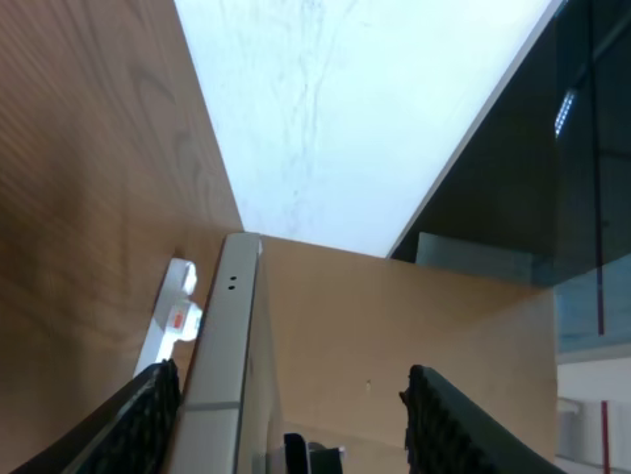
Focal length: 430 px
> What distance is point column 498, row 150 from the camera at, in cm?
69.5 cm.
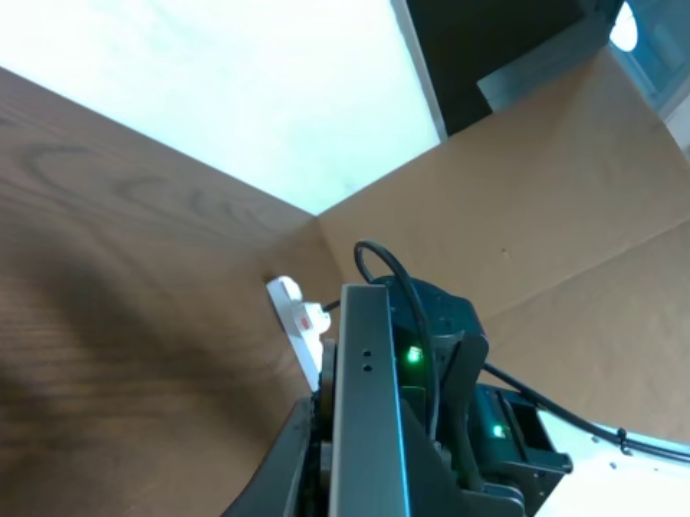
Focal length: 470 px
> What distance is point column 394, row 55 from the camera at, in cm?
71.1 cm.
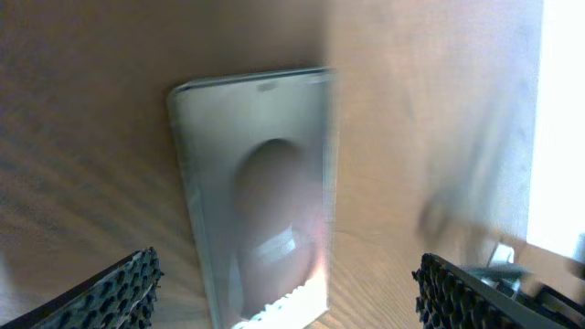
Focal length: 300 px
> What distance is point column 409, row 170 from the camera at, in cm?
26.2 cm.
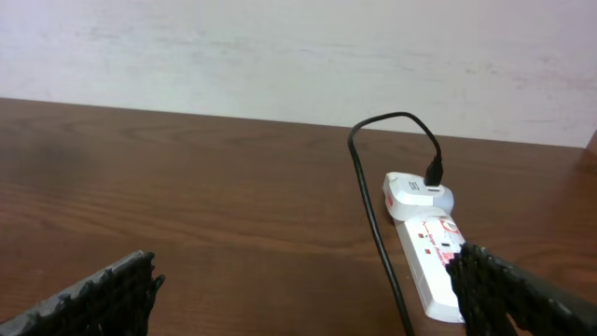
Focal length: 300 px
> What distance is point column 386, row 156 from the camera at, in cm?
51.4 cm.
